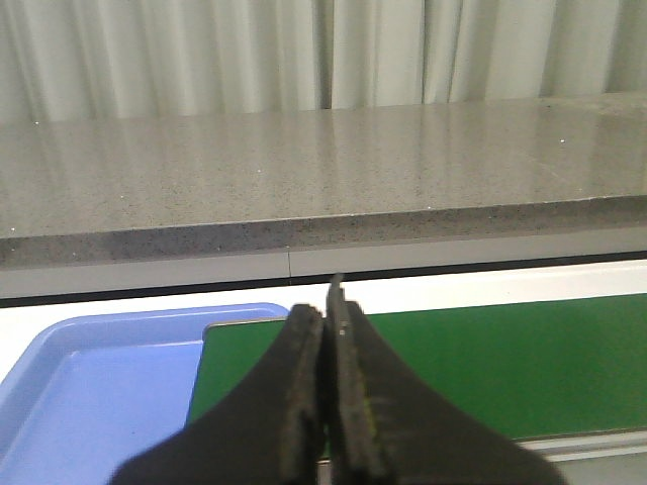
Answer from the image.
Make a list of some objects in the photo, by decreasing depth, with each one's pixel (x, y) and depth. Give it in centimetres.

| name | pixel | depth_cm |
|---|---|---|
| white curtain | [61, 60] | 111.0 |
| blue plastic tray | [90, 394] | 47.6 |
| green board | [551, 368] | 38.3 |

